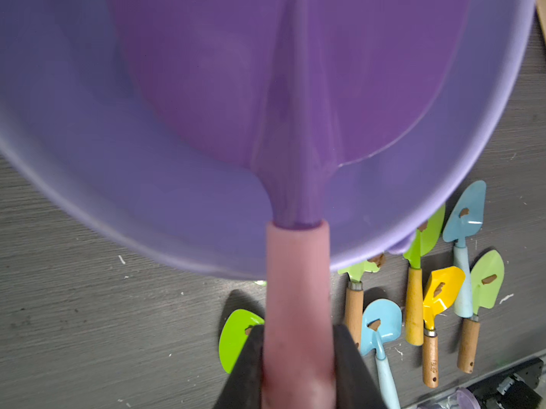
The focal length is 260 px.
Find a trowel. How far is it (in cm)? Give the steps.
Pixel: (488, 271)
Endpoints: (457, 367), (495, 250)
Size in pixels = √((495 - 457)² + (367 - 250)²) = 123 px
True size ≈ 19.3 cm
Depth = focal length · true size / size in pixels = 260 · 19.3 / 123 = 40.8 cm
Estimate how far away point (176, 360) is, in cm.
28.9
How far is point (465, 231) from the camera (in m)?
0.377
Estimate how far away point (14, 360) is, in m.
0.234
